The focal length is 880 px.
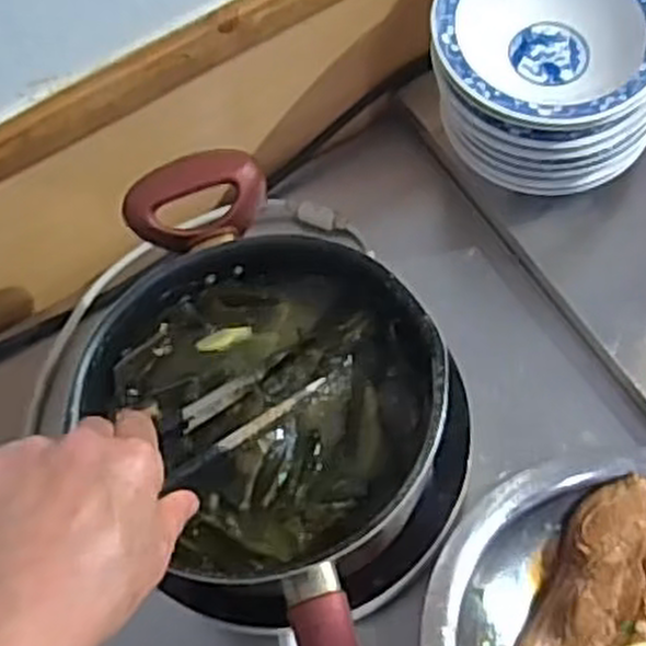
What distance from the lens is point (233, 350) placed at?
567mm

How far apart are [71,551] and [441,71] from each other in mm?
404

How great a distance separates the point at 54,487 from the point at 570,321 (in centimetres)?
42.9

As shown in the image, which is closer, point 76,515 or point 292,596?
point 76,515

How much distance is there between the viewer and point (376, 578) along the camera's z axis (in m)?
0.567

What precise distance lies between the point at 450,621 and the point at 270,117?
0.433 m

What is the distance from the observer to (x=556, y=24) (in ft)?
2.082

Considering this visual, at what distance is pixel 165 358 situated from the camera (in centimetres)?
57.2

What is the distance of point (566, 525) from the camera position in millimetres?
594

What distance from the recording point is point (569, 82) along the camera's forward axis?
2.044 feet

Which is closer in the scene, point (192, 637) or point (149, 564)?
point (149, 564)

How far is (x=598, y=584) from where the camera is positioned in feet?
1.817

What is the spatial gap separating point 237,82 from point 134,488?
44.2 cm

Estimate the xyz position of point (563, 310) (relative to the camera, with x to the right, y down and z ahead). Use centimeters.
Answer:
(19.0, -1.0, 67.4)

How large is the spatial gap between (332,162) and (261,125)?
10.5cm

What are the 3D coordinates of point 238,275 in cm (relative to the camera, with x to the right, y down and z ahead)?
(-5.3, -3.1, 57.2)

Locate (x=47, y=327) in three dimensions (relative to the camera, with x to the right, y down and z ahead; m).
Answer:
(-0.221, 0.004, 0.741)

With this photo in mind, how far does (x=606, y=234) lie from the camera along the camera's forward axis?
0.720 meters

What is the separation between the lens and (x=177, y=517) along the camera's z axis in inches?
17.42

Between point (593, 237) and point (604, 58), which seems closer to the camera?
point (604, 58)

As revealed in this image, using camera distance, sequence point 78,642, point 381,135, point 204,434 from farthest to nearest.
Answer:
point 381,135 → point 204,434 → point 78,642

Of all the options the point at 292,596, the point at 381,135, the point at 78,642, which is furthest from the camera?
the point at 381,135

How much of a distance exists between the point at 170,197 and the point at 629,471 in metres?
0.353
